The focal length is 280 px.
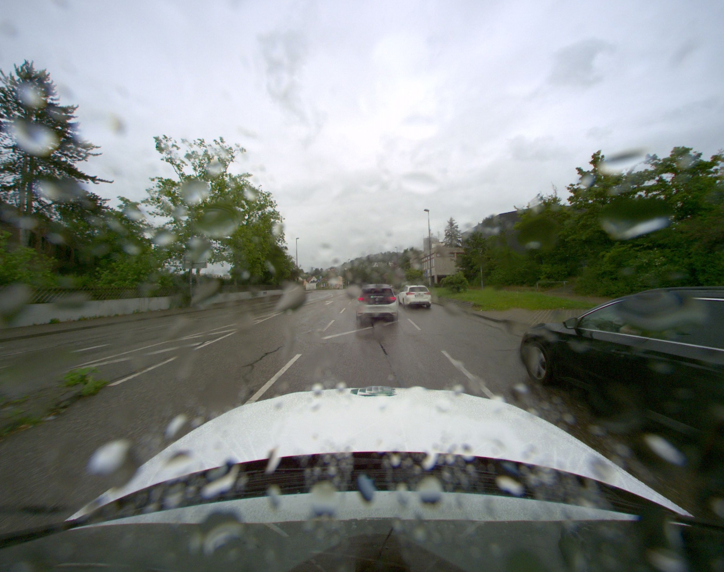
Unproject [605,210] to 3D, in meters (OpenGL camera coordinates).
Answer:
(17.52, 5.34, -19.50)

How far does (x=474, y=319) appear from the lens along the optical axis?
11662 mm

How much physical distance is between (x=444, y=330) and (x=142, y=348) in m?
8.39

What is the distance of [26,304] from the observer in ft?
41.2

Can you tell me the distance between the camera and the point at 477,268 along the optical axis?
35040 millimetres

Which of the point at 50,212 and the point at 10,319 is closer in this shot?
the point at 10,319

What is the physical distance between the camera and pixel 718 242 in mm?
12748

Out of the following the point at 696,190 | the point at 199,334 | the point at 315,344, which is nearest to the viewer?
the point at 315,344

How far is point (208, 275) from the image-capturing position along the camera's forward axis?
32542 mm

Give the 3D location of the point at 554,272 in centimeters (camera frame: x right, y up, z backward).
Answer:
(1763, 124, -2498)

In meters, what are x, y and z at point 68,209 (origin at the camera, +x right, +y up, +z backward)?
(-23.17, 5.96, -22.53)

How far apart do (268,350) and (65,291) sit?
46.6 feet

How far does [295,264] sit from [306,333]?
4480cm

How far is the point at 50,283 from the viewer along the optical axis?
13.5 meters

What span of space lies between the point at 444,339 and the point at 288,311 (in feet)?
35.4

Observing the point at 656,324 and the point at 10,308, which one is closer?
the point at 656,324

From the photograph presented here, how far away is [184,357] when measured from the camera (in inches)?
240

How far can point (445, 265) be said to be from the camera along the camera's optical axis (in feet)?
163

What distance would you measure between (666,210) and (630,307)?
22159mm

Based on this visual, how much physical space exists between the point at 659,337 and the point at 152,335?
12004 millimetres

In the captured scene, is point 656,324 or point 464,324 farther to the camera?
point 464,324

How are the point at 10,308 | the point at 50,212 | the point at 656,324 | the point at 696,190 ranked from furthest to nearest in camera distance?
the point at 50,212, the point at 696,190, the point at 10,308, the point at 656,324

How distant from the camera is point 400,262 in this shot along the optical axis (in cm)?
6891
